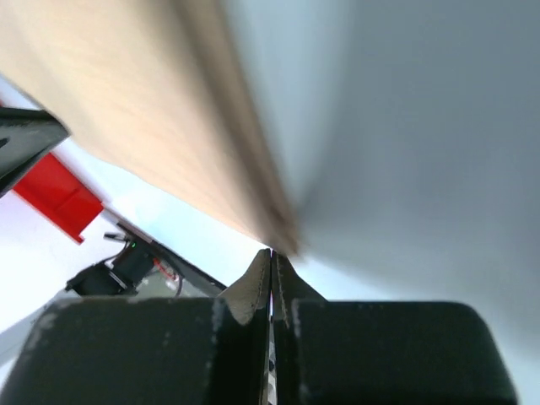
I'd like the distance from the camera to point (468, 67). (in metres) Leave out the unit.

0.058

Which is the more faraway one, point (442, 69) or point (22, 188)?

point (22, 188)

What's the camera's distance to point (414, 122) (metres)? Leave out the unit.

0.074

Checking: how far is point (67, 126) from my camera right now (metres)? Leave out the unit.

0.251

What's the depth of point (426, 191) in this frame (metres)? Leave out the unit.

0.087

